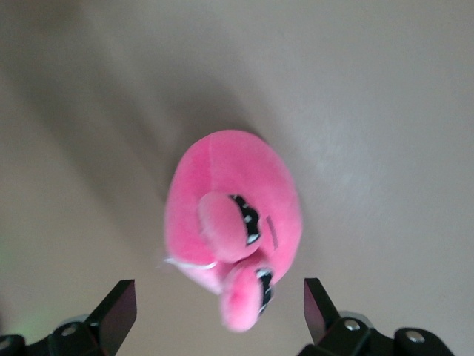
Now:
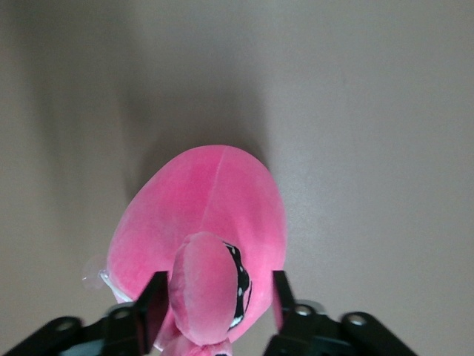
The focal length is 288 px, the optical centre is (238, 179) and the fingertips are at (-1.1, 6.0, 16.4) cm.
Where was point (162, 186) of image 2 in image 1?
[179, 181]
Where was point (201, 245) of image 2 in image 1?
[207, 200]
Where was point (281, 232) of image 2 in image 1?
[278, 173]
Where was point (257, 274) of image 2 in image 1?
[270, 210]
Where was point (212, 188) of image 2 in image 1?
[211, 165]
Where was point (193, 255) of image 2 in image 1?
[203, 207]
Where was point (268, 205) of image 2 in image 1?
[257, 158]
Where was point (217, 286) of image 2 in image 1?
[223, 217]
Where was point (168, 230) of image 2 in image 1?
[193, 207]
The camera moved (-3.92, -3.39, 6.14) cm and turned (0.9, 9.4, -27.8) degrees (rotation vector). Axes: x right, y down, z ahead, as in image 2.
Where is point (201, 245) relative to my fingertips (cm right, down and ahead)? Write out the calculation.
Same point in image 1: (207, 200)
Lens distortion: small
Corrected for the turn = (207, 200) rotated by (-0.9, -9.4, 27.8) degrees = (152, 176)
Shift in y = 176 − 245 = -69 px
Pixels from centre = 176 − 179 = -3 px
Depth = (focal length × move down − pixels from centre × move ahead) / shift = (288 × (-3.39) − (-3) × 6.14) / (-69) = (-976.32 − (-18.42)) / (-69) = -957.9 / (-69) = 13.9 cm
Right of the camera = (x − centre x) × depth / focal length = (201 − 238) × 13.9 / 288 = -1.8 cm
Down from the camera = (y − centre y) × depth / focal length = (245 − 179) × 13.9 / 288 = 3.2 cm
Offset = (right, down, depth) − fingertips = (-1.8, 3.2, 13.9) − (-1.1, 6.0, 16.4) = (-0.7, -2.8, -2.5) cm
Is that point where the fingertips would close? no
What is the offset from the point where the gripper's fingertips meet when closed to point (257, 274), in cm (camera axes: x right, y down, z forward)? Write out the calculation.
Same point in image 1: (270, 210)
Lens distortion: small
Corrected for the turn = (270, 210) rotated by (-0.9, -9.4, 27.8) degrees = (205, 215)
Shift in y = 215 − 274 = -59 px
Pixels from centre = 215 − 179 = 36 px
Depth = (focal length × move down − pixels from centre × move ahead) / shift = (288 × (-3.39) − 36 × 6.14) / (-59) = (-976.32 − 221.04) / (-59) = -1197.36 / (-59) = 20.3 cm
Right of the camera = (x − centre x) × depth / focal length = (257 − 238) × 20.3 / 288 = 1.3 cm
Down from the camera = (y − centre y) × depth / focal length = (274 − 179) × 20.3 / 288 = 6.7 cm
Offset = (right, down, depth) − fingertips = (1.3, 6.7, 20.3) − (-1.1, 6.0, 16.4) = (2.4, 0.7, 3.9) cm
Is that point where the fingertips would close? no
